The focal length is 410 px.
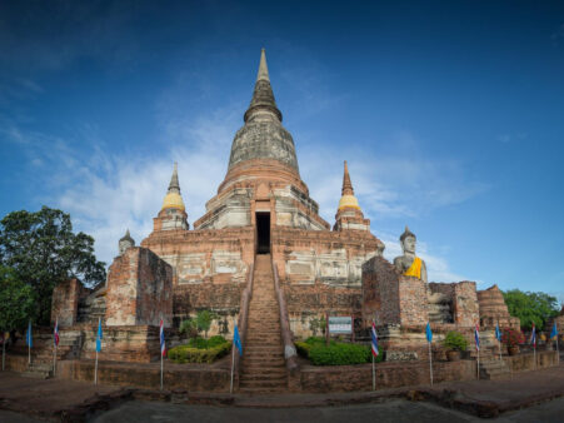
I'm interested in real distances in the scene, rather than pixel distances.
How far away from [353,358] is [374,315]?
4.91 metres

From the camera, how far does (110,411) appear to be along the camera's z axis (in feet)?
27.7

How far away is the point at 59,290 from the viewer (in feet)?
60.6

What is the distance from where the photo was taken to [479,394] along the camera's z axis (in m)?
10.6

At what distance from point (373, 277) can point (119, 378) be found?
34.4 feet

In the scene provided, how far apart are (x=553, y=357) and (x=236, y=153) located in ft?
76.9

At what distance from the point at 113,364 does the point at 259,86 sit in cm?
2952

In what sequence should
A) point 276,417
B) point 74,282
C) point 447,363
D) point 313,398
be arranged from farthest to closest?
point 74,282 > point 447,363 > point 313,398 > point 276,417

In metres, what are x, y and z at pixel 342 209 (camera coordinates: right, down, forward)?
(4.45, -0.14, 31.04)

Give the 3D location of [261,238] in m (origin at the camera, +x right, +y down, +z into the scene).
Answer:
(-1.39, 1.85, 28.45)

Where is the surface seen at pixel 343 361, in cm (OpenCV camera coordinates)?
(179, 438, 1223)

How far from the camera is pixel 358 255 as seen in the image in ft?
76.8

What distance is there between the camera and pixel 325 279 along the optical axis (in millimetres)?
22240

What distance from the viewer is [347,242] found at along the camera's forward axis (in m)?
23.3

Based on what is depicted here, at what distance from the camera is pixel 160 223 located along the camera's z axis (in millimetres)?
33122

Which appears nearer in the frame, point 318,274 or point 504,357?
point 504,357

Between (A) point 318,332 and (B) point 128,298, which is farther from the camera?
(A) point 318,332

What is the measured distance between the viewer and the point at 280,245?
72.0ft

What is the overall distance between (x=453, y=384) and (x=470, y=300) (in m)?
6.45

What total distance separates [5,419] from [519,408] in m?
10.6

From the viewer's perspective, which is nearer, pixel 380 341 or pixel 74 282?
pixel 380 341

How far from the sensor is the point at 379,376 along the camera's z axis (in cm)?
1101

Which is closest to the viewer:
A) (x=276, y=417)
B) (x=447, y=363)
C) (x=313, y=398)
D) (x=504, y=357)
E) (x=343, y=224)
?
(x=276, y=417)
